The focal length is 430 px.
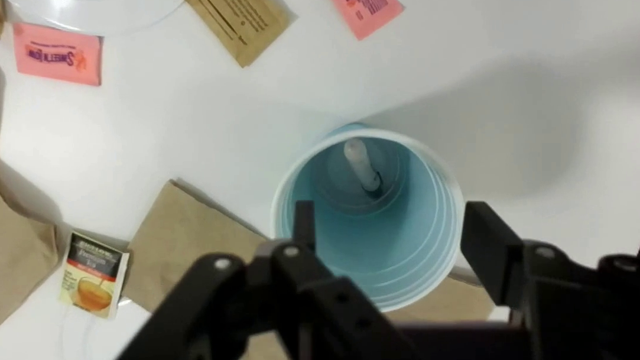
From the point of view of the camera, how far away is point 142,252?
13.36 inches

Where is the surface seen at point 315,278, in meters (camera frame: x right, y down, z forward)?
(-0.001, 0.025, 0.108)

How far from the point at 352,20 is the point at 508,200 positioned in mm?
174

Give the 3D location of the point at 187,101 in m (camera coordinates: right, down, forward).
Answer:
(-0.095, -0.057, 0.309)

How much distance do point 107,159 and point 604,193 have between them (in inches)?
14.63

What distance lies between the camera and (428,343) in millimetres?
89

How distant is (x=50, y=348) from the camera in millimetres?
375

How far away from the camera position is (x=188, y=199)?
1.070ft

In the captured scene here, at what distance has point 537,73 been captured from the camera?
0.301 m

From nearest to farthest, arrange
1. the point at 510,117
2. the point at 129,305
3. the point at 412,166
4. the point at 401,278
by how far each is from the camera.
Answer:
the point at 401,278, the point at 412,166, the point at 510,117, the point at 129,305

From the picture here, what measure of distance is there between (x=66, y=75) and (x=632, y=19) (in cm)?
38.9

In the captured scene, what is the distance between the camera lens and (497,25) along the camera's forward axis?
292 millimetres

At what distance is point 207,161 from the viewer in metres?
0.322

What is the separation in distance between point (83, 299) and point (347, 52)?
282mm

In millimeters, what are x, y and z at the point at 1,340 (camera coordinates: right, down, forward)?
(-279, 140, 373)

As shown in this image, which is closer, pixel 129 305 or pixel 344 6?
pixel 344 6

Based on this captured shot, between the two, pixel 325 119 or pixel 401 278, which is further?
pixel 325 119

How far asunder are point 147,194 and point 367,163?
17.0 cm

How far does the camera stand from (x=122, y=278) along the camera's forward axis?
0.338 metres

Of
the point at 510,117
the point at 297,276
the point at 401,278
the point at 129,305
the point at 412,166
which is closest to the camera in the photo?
the point at 297,276

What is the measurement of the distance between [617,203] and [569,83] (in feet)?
0.330

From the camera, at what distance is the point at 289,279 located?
0.360 feet

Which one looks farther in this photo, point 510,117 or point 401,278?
point 510,117
